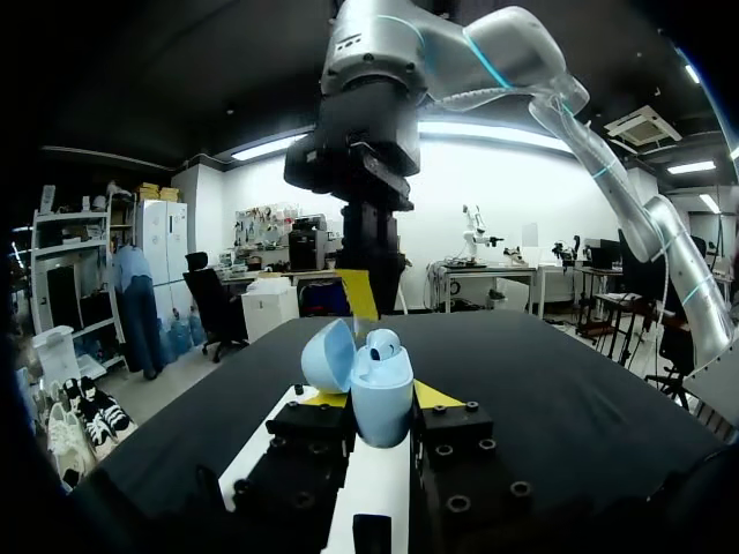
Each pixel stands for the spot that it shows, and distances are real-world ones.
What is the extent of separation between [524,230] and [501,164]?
1036 mm

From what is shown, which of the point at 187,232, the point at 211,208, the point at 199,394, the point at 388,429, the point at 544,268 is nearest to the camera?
the point at 388,429

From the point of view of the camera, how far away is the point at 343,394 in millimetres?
93

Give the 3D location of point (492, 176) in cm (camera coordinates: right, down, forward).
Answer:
(141.7, -153.7, 278.3)

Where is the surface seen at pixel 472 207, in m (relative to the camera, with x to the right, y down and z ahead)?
(1.027, -0.996, 2.657)

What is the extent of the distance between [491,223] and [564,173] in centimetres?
163.6

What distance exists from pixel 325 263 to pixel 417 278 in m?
1.15

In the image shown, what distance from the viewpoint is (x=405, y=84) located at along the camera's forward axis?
0.15m

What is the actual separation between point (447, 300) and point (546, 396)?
2121 millimetres

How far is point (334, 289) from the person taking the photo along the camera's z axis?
2.74 metres

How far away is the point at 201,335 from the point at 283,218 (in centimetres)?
188.9

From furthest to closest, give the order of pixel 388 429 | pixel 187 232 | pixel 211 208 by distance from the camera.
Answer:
pixel 211 208 → pixel 187 232 → pixel 388 429

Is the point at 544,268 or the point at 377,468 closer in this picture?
the point at 377,468

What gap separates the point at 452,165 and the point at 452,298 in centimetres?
173.4

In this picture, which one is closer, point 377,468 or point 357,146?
point 357,146

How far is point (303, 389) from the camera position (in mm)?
280

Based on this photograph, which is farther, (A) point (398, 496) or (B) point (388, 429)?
(A) point (398, 496)

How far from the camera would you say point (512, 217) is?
2826mm

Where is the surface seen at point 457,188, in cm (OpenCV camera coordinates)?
(91.8, -131.5, 285.1)

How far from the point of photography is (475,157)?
277.3 centimetres

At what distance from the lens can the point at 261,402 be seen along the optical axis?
0.869ft

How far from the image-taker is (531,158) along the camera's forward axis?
8.810 ft

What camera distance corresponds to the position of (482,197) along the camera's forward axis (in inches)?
111.62
